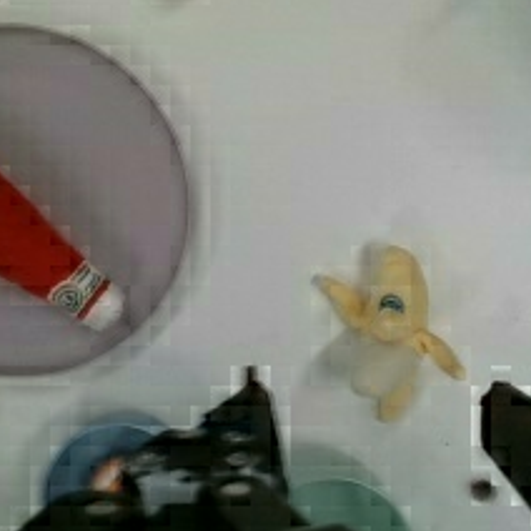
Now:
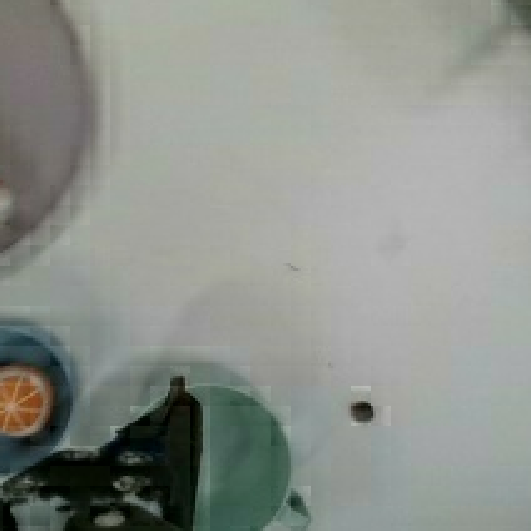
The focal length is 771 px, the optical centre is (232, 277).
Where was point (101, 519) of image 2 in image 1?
on the gripper
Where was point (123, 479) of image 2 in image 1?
on the gripper
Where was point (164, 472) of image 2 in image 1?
on the gripper
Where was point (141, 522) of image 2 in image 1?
on the gripper
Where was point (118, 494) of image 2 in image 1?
on the gripper
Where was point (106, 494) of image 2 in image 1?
on the gripper
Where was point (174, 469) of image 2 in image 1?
on the gripper
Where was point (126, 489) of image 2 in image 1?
on the gripper
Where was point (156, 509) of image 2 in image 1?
on the gripper
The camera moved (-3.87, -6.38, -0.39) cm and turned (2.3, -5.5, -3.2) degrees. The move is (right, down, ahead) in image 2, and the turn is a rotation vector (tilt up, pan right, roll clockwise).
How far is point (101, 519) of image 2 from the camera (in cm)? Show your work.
Match in image 1: it moves with the camera, so can't triangulate
Depth ≈ 9.9 cm
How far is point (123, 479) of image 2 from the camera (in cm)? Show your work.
Match in image 1: it moves with the camera, so can't triangulate
Depth ≈ 11.3 cm
